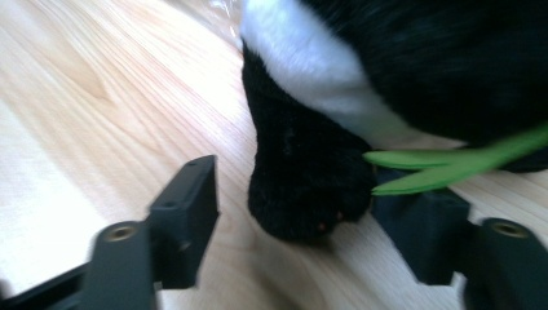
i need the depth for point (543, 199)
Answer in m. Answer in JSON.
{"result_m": 0.138}

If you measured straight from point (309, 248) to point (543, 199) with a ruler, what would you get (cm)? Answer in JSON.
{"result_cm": 12.0}

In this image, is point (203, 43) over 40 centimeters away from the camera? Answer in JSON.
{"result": false}

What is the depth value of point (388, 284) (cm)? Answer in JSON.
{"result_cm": 11.6}

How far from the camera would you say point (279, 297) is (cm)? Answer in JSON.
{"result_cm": 11.2}

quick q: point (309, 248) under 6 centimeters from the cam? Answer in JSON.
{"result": false}

